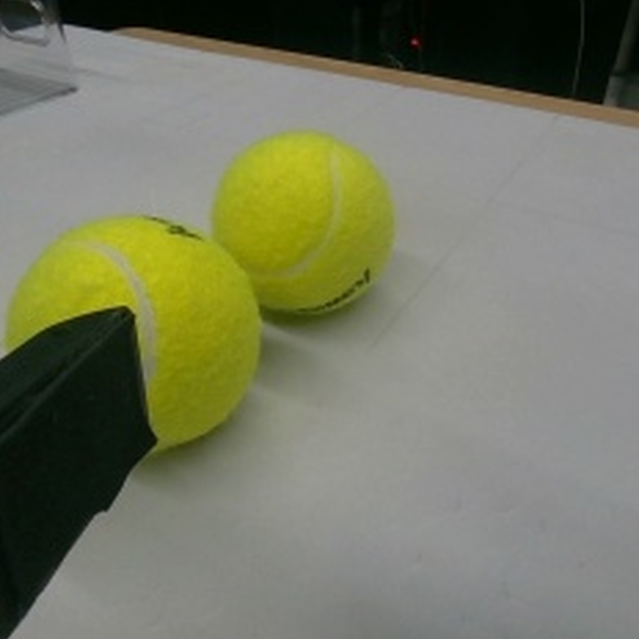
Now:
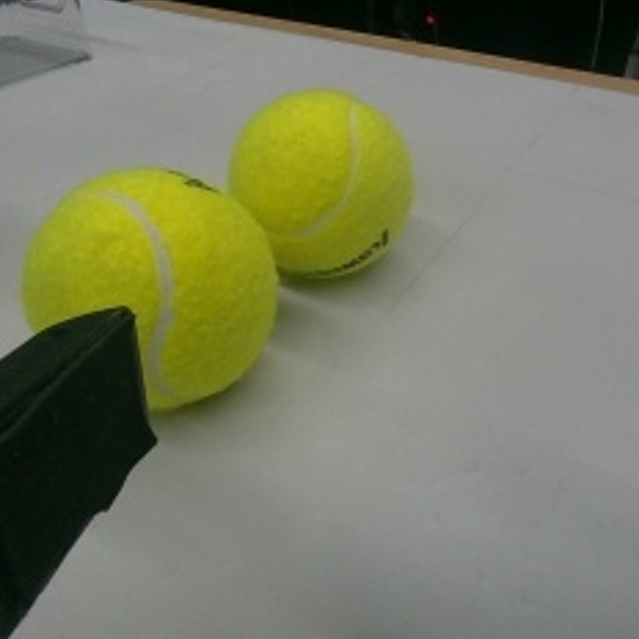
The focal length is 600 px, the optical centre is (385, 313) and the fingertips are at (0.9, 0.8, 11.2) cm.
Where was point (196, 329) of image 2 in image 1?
[180, 376]
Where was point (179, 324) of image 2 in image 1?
[163, 372]
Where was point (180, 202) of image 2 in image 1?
[163, 251]
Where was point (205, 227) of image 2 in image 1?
[187, 275]
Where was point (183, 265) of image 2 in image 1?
[165, 315]
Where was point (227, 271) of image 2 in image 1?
[209, 318]
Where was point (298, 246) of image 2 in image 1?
[281, 286]
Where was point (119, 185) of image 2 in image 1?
[103, 236]
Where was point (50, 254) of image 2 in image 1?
[35, 305]
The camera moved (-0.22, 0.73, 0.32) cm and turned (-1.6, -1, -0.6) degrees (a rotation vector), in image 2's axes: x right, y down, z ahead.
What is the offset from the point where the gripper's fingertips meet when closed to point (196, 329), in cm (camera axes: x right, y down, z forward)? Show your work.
In image 1: (180, 376)
Lens distortion: small
With the camera's turn undone = (180, 376) rotated by (1.6, 1, 0.6) degrees = (192, 357)
Disparity in y = 357 − 329 = 28 px
Pixels from centre = 357 − 313 = 44 px
Depth = (focal length × move down − pixels from centre × move ahead) / disparity = (600 × 0.73 − 44 × 0.32) / 28 = (438 − 14.08) / 28 = 423.92 / 28 = 15.1 cm
Right of the camera = (x − centre x) × depth / focal length = (196 − 385) × 15.1 / 600 = -4.8 cm
Down from the camera = (y − centre y) × depth / focal length = (329 − 313) × 15.1 / 600 = 0.4 cm
Offset = (right, down, depth) − fingertips = (-4.8, 0.4, 15.1) − (0.9, 0.8, 11.2) = (-5.7, -0.4, 3.9) cm
If I closed now, would that point be between the fingertips? no
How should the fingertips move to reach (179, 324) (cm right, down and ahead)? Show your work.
In image 1: (163, 372)
Lens distortion: small
With the camera's turn undone = (163, 372) rotated by (1.6, 1, 0.6) degrees = (175, 353)
Disparity in y = 353 − 324 = 29 px
Pixels from centre = 353 − 313 = 40 px
Depth = (focal length × move down − pixels from centre × move ahead) / disparity = (600 × 0.73 − 40 × 0.32) / 29 = (438 − 12.8) / 29 = 425.2 / 29 = 14.7 cm
Right of the camera = (x − centre x) × depth / focal length = (179 − 385) × 14.7 / 600 = -5.0 cm
Down from the camera = (y − centre y) × depth / focal length = (324 − 313) × 14.7 / 600 = 0.3 cm
Offset = (right, down, depth) − fingertips = (-5.0, 0.3, 14.7) − (0.9, 0.8, 11.2) = (-5.9, -0.5, 3.5) cm
If I closed now, would that point be between the fingertips? no
